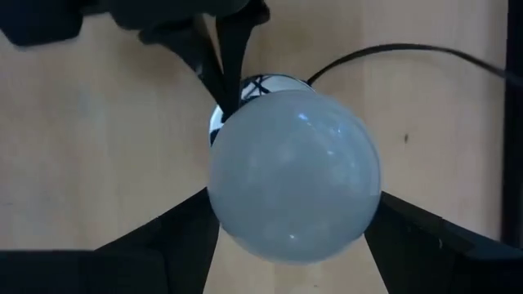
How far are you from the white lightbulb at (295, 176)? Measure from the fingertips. 0.032 meters
